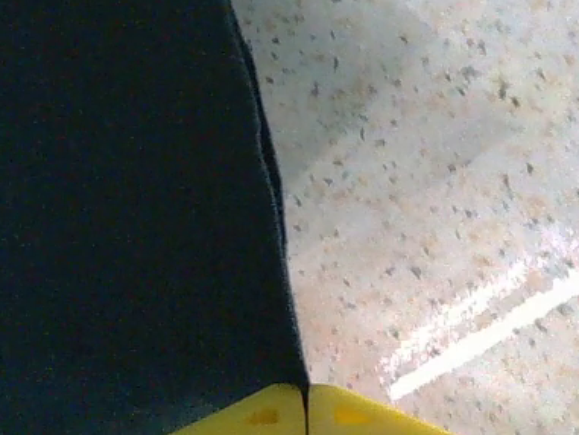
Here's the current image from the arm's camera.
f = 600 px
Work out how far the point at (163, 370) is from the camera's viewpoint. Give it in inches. The point at (163, 370) sits about 8.4 inches away.
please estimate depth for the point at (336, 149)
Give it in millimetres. Estimated at 175 millimetres.
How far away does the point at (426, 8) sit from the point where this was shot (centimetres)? Roughly 14.8 centimetres from the viewpoint.
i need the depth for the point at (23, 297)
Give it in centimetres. Estimated at 22.2 centimetres.
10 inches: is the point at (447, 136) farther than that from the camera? No
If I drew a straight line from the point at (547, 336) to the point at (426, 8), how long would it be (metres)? Approximately 0.100 metres.
